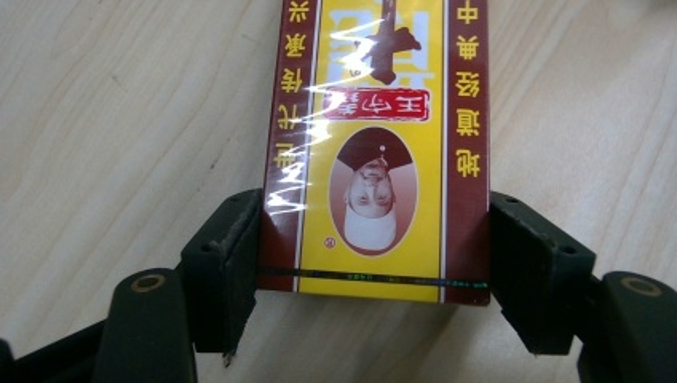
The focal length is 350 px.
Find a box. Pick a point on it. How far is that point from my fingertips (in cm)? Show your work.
Where the fingertips would meet: at (370, 211), depth: about 11.2 cm
Box: at (374, 227), depth: about 8.4 cm
Forward = object depth - fingertip depth = 8.4 - 11.2 = -2.8 cm
Right of the fingertips: about -0.2 cm
Down from the fingertips: about 0.2 cm
Total distance = sqrt(forward^2 + right^2 + down^2) = sqrt((-2.8)^2 + (-0.2)^2 + 0.2^2) = 2.8 cm
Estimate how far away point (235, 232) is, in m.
0.075
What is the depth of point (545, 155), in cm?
11.1
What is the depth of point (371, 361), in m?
0.106
